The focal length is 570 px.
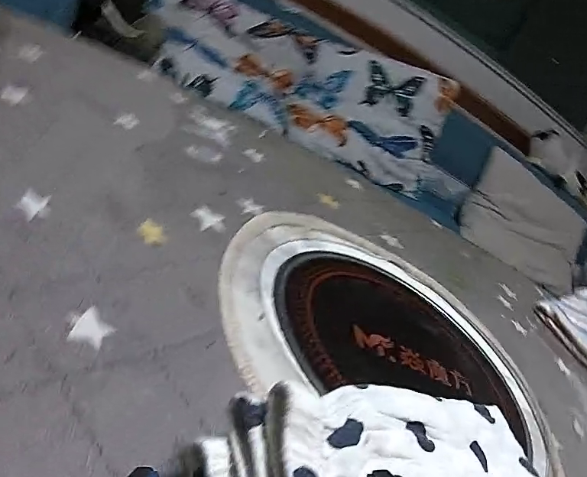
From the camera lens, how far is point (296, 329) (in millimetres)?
355

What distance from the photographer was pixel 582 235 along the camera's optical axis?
223.4cm

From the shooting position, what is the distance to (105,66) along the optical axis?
22.05 inches

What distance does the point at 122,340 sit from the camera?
259 mm

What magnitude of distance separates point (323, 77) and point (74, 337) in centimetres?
180.0

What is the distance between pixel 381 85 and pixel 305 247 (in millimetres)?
1635

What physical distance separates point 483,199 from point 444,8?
1135 mm

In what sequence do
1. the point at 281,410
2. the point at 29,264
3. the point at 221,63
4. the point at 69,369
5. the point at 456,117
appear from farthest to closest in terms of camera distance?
1. the point at 456,117
2. the point at 221,63
3. the point at 29,264
4. the point at 69,369
5. the point at 281,410

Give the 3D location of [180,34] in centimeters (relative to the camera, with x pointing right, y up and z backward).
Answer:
(-35.1, 67.2, -175.6)

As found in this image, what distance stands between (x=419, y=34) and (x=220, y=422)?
2579mm

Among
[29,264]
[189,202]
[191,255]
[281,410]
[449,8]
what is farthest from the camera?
[449,8]

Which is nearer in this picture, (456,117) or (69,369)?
(69,369)

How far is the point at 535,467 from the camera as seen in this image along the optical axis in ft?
1.247

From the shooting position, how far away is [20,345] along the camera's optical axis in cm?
22.1

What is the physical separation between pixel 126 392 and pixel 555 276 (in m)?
2.227

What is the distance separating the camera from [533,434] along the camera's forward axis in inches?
16.53

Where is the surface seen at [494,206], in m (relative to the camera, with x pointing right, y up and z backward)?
(0.788, 0.148, -2.162)

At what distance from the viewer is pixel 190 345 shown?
28.3cm

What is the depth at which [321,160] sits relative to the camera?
0.661 meters

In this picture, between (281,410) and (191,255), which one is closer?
(281,410)

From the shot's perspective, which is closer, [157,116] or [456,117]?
[157,116]

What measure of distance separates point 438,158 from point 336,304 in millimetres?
1847

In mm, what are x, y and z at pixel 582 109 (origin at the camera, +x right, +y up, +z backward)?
(1648, 800, -2947)
